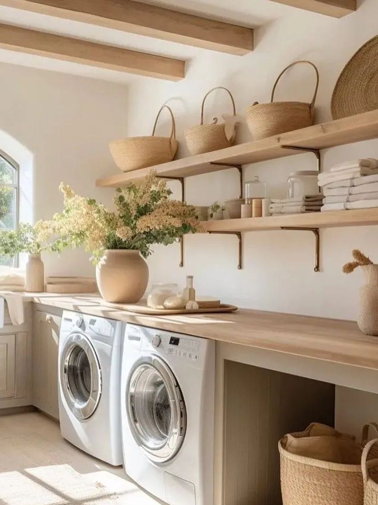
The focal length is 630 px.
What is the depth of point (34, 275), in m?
4.64
